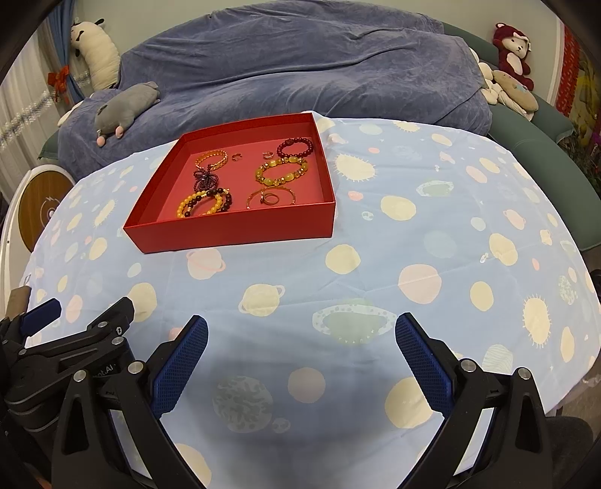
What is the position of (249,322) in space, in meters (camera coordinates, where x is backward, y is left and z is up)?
(-0.198, 0.046, -0.061)

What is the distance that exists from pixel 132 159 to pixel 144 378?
1.962 feet

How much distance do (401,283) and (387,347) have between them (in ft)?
0.212

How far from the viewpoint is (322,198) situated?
0.282 meters

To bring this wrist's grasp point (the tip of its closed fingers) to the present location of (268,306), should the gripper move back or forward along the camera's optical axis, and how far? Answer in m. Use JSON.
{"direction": "forward", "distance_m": 0.077}

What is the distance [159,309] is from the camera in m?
0.207

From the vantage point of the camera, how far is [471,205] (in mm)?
265

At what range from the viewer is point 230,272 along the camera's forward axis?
228 millimetres

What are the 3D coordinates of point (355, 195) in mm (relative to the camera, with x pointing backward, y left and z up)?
(-282, -67, 72)

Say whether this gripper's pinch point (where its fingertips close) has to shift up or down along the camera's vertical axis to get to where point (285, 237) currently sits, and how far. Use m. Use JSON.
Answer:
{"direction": "up", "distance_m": 0.053}

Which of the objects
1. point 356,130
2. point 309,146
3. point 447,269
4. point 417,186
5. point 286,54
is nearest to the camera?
point 447,269

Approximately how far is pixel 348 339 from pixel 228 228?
6.07 inches

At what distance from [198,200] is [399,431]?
1.101ft

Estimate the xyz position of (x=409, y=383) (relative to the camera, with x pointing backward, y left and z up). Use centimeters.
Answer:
(-15.4, -8.8, -10.7)

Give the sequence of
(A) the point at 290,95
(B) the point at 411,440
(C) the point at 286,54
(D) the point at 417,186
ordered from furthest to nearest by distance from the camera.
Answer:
(C) the point at 286,54
(A) the point at 290,95
(D) the point at 417,186
(B) the point at 411,440

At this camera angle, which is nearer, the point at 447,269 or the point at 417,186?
the point at 447,269

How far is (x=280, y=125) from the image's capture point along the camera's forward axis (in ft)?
1.180

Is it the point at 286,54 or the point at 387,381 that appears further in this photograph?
the point at 286,54

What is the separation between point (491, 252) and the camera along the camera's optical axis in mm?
218

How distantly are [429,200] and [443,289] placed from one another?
5.21 inches

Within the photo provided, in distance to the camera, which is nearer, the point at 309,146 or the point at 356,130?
the point at 309,146

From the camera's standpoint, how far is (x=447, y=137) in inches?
15.41

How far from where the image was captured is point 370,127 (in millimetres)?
402

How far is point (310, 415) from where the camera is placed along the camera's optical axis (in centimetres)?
14.8

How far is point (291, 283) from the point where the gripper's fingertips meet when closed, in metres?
0.090

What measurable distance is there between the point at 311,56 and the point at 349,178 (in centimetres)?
105.4

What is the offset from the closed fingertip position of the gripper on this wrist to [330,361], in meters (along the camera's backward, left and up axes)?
(-0.045, -0.022, -0.051)
